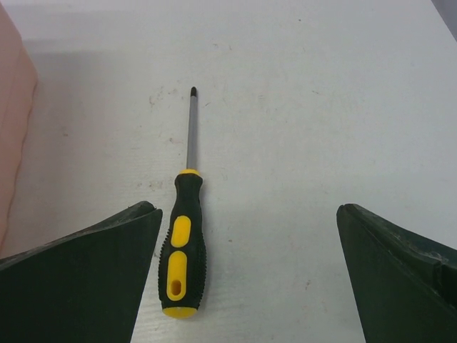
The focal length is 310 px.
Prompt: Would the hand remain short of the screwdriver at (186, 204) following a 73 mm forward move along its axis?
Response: no

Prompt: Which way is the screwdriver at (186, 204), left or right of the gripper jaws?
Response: left

